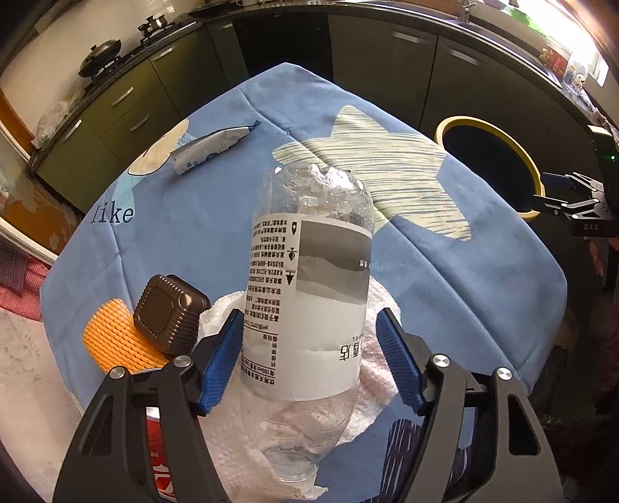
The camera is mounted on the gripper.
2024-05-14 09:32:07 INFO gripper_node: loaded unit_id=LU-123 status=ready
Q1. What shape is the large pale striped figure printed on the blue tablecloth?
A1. Star

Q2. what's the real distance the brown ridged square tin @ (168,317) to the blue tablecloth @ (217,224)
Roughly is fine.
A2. 105 millimeters

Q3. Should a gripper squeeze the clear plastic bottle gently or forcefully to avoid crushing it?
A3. Gently

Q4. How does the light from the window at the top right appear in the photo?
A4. It is very bright and looks overexposed.

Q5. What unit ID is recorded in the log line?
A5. The unit ID is LU-123

